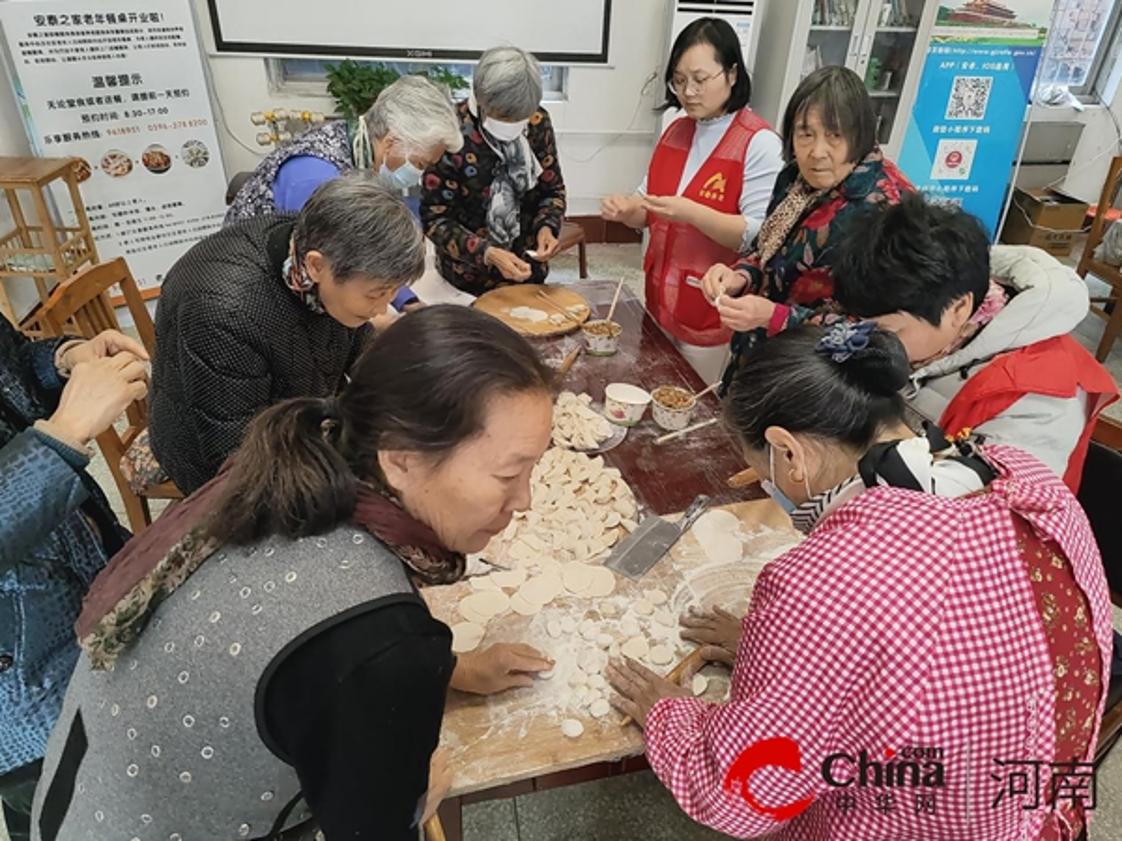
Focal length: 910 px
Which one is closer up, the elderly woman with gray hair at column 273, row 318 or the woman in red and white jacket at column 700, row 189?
the elderly woman with gray hair
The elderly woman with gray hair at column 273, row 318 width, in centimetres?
36 centimetres
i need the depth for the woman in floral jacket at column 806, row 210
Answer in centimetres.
196 centimetres
